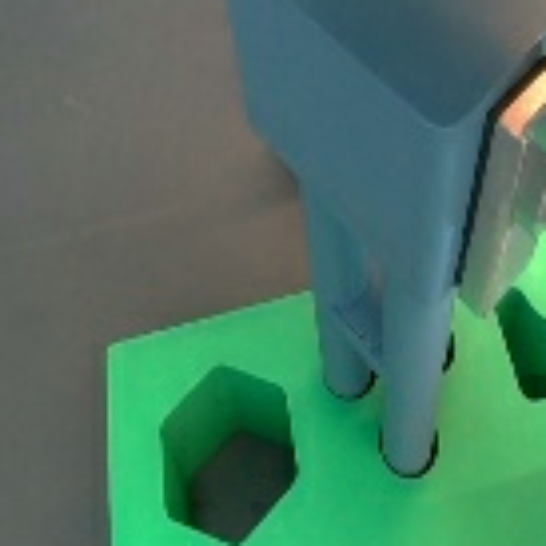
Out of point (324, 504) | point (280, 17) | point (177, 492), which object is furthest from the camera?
point (177, 492)

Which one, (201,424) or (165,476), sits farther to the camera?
(201,424)

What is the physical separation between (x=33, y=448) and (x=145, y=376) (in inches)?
3.21

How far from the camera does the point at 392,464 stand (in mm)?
220

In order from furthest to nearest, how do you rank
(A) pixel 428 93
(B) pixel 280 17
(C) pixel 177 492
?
(C) pixel 177 492 → (B) pixel 280 17 → (A) pixel 428 93

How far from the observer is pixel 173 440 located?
0.821ft

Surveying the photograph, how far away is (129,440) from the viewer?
0.784 feet

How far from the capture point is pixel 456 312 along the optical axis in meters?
0.247

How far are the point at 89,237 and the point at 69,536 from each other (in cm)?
12.1

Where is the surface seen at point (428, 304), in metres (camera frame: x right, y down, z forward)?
(0.037, 0.006, 0.146)

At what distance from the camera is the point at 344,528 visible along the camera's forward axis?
8.52 inches

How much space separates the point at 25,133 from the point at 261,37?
280 millimetres

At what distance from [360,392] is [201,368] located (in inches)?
2.48

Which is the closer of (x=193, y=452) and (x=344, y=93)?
(x=344, y=93)

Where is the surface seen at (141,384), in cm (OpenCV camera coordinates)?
(-5.0, 3.3, 24.8)

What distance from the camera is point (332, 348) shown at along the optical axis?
219 millimetres

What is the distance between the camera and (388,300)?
164 millimetres

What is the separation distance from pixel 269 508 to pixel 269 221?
119mm

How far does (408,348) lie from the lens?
6.72 inches

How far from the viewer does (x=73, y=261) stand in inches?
13.34

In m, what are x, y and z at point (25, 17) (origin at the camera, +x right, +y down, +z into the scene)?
(-0.160, -0.125, 0.425)

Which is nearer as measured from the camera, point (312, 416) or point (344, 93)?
point (344, 93)

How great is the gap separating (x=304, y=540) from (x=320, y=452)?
0.025m
